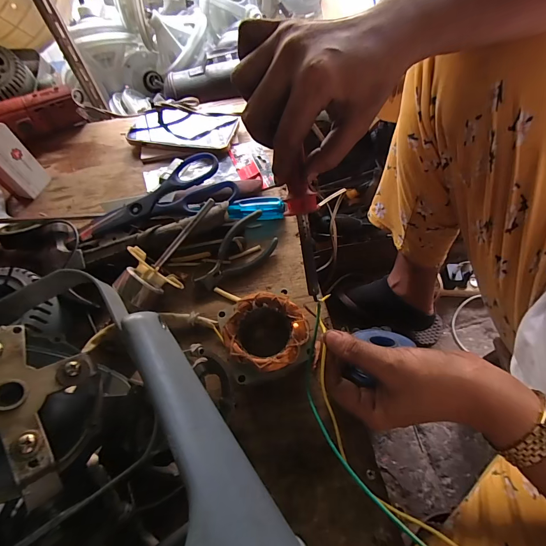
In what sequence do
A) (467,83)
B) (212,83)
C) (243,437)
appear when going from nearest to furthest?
(243,437)
(467,83)
(212,83)

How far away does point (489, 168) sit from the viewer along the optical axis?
0.33 meters

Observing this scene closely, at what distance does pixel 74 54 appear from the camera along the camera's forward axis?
1.635 feet

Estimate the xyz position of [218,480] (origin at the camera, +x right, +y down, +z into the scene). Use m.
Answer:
(-0.028, 0.106, 0.161)

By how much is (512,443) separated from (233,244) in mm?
299

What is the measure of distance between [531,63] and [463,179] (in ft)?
0.37

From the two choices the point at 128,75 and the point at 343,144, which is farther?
the point at 128,75

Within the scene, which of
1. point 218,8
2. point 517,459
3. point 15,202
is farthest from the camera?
point 218,8

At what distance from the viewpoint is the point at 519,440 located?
7.76 inches

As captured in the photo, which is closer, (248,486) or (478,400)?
(248,486)

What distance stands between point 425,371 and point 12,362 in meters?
0.26

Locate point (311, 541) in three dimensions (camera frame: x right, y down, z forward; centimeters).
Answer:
(2.9, 20.3, 24.0)

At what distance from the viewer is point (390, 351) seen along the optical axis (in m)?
0.23

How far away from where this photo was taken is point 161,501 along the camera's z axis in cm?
24.4

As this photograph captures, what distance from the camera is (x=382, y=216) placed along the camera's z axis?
0.53 metres

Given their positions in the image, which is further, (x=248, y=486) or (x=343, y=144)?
(x=343, y=144)

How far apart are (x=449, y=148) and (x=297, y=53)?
23.5 cm

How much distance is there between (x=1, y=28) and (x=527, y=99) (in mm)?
777

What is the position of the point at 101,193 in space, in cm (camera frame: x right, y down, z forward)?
(-24.0, -11.2, 44.2)

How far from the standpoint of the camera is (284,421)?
281 millimetres

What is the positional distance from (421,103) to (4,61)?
67.5 centimetres

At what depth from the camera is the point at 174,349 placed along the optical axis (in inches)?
8.10

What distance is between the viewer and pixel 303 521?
0.805 feet
